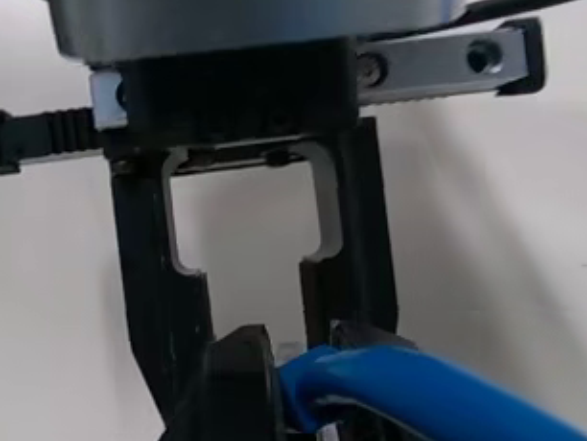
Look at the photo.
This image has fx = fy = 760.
Q1. Please determine how far apart point x=315, y=367 and point x=365, y=60 are.
(A) 3 inches
(B) 2 inches
A1. A

Q2. How big is the depth gap between point x=66, y=317 and point x=365, y=60?
(A) 11 inches
(B) 3 inches
(C) 5 inches
(D) 7 inches
A2. B

Q3. Checking: how far is point x=18, y=146 from my camera right now?
(A) 3 inches
(B) 5 inches
A3. B

Q4. Determine whether point x=282, y=125 is located at a distance greater than 3.1 inches from the camera.
(A) No
(B) Yes
A4. B

Q5. I'm checking: point x=336, y=275 further than 2 inches from the camera?
(A) No
(B) Yes
A5. B

Q6. Depth estimate for point x=315, y=367, please.
A6. 3 inches

Q7. How far does the camera sit from point x=390, y=255?
(A) 9 inches
(B) 5 inches
A7. B

